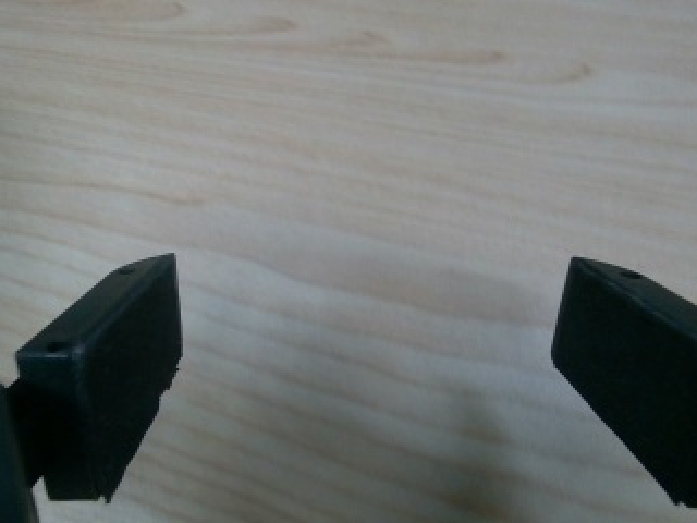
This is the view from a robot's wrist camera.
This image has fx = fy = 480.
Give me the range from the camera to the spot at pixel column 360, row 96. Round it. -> 17 centimeters
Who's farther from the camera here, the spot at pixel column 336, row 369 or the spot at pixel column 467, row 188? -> the spot at pixel column 467, row 188
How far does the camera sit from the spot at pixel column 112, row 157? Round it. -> 16 centimeters
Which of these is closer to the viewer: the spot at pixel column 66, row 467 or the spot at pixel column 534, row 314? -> the spot at pixel column 66, row 467
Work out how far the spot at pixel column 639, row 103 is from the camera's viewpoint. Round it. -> 17 centimeters
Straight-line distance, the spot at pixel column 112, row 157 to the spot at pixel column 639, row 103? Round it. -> 19 centimeters
